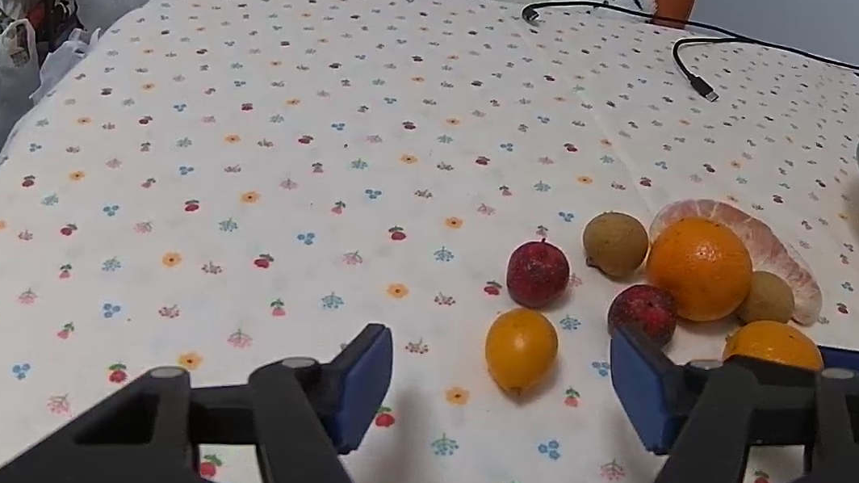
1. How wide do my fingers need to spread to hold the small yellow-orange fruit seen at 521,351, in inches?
about 1.0 in
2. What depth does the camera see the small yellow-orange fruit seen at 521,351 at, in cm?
about 18.7 cm
